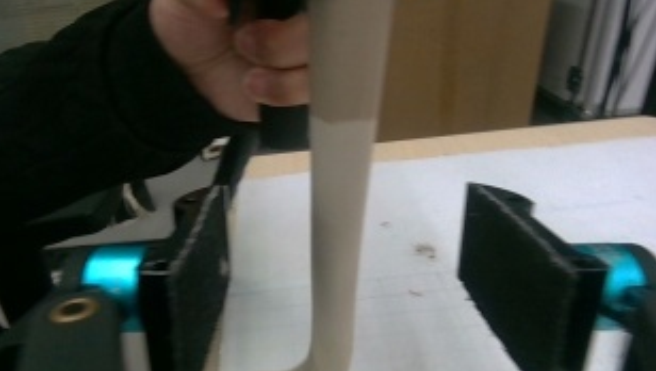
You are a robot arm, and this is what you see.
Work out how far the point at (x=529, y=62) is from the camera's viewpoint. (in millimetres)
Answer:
About 1878 millimetres.
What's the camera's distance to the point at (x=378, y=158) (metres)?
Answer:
The point at (x=378, y=158) sits about 0.586 metres away.
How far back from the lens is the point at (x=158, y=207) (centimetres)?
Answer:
Somewhere near 180.2 centimetres.
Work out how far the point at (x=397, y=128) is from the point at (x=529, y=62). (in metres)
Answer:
approx 0.563 metres
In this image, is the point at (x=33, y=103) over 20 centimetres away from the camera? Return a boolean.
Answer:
True
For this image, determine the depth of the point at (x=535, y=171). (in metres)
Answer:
It's about 0.517 metres away.
